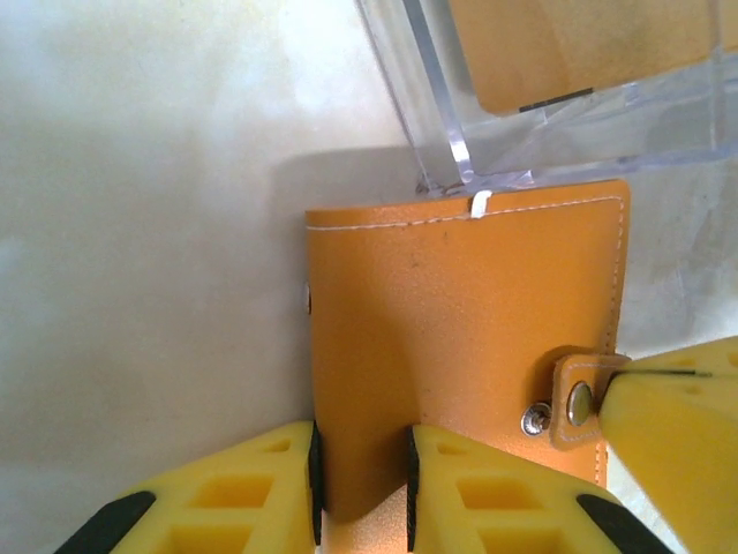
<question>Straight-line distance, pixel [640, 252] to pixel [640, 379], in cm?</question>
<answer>roughly 5.6 centimeters</answer>
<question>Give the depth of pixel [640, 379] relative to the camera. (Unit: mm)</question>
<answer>roughly 97 millimeters</answer>
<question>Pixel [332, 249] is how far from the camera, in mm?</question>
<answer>roughly 75 millimeters</answer>
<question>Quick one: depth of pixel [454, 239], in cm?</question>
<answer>roughly 8.1 centimeters</answer>
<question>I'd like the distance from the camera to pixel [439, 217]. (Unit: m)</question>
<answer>roughly 0.079 meters</answer>
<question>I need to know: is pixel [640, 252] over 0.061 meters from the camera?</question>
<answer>yes</answer>
